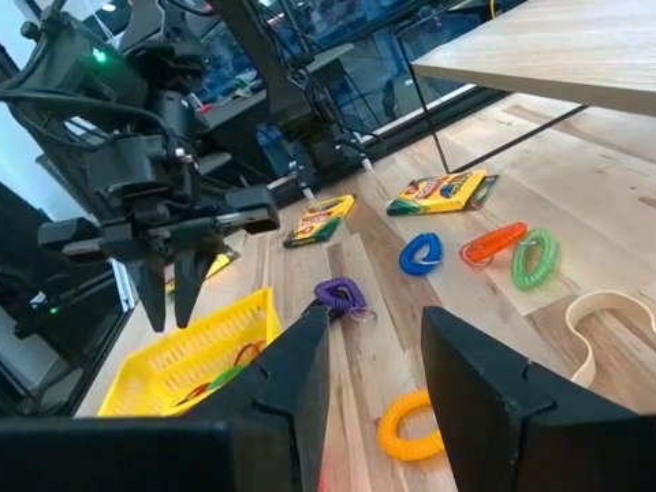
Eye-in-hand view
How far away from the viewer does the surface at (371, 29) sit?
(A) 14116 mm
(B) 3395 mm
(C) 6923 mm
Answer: B
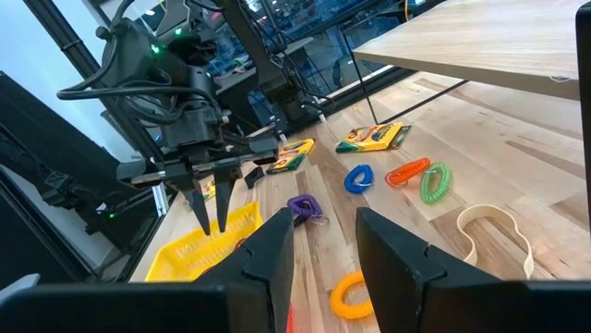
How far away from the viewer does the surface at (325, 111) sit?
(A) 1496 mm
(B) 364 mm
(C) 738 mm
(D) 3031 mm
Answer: C
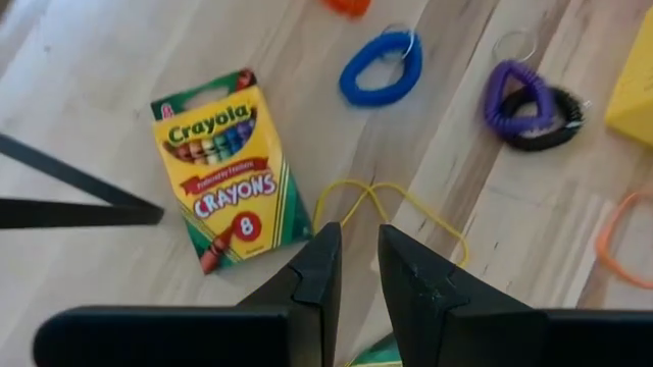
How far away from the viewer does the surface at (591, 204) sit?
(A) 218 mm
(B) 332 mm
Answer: A
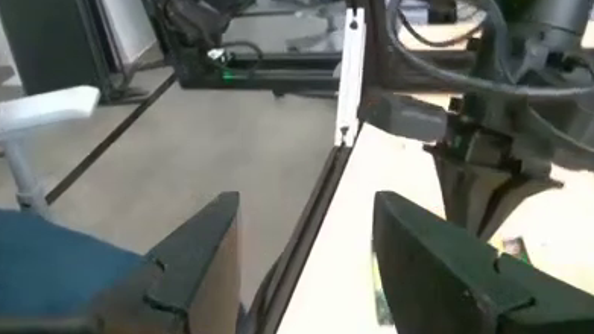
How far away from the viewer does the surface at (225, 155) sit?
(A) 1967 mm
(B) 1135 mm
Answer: A
